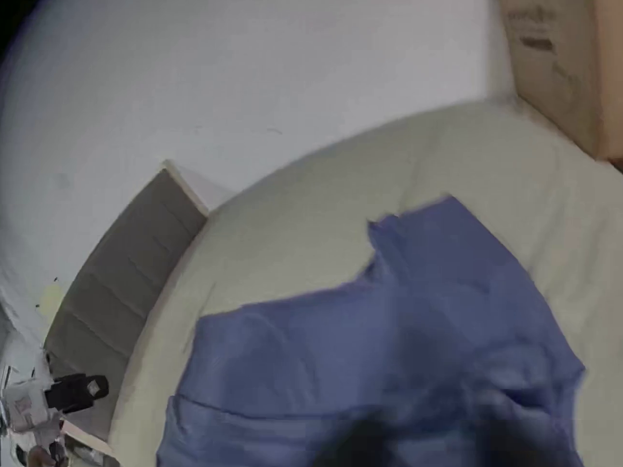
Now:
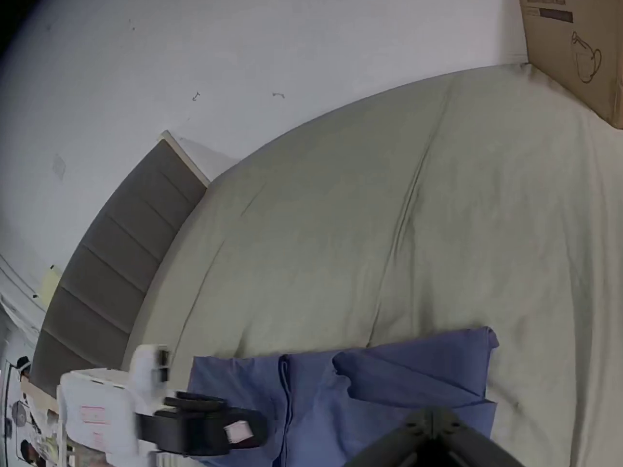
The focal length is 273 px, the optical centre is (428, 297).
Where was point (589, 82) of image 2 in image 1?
[570, 113]
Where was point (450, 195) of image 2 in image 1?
hidden
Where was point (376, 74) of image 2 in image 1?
[368, 109]
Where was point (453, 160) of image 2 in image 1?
[432, 204]
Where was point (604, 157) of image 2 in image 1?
[584, 194]
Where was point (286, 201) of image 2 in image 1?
[277, 241]
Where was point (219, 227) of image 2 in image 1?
[215, 262]
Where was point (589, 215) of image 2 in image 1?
[563, 260]
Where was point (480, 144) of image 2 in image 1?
[460, 186]
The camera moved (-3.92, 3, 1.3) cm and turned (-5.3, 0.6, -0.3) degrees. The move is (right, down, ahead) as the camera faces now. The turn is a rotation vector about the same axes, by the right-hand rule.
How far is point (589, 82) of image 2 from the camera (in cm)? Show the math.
Same point in image 1: (570, 113)
Lens distortion: too large to triangulate
Depth by eye: about 42.0 cm
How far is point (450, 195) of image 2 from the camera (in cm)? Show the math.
Same point in image 1: hidden, so can't triangulate
Depth by eye: about 38.2 cm
